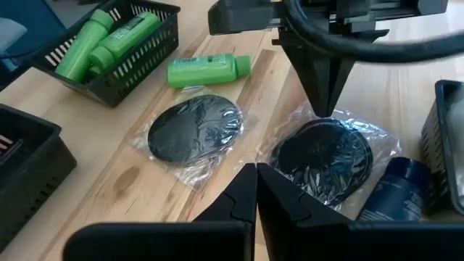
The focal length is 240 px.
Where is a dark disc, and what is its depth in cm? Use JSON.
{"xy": [196, 129], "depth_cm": 24.1}
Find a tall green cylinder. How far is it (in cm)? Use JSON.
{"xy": [73, 67], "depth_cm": 26.9}
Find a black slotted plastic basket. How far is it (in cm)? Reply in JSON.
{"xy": [109, 88], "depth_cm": 25.5}
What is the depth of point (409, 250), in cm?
3.6
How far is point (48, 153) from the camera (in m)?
0.197
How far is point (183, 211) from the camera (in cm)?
20.2
